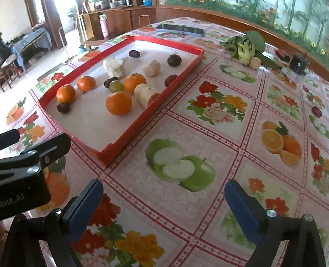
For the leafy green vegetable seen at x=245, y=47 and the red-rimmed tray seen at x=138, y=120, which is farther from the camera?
The leafy green vegetable

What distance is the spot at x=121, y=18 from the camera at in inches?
46.4 inches

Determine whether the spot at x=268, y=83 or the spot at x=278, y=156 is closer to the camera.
The spot at x=278, y=156

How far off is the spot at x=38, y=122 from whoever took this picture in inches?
8.3 inches

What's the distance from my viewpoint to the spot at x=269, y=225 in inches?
2.1 inches

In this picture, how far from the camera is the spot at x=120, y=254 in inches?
4.3 inches

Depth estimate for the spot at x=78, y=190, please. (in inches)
5.8 inches

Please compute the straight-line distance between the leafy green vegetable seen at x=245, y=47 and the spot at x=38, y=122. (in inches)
19.7 inches

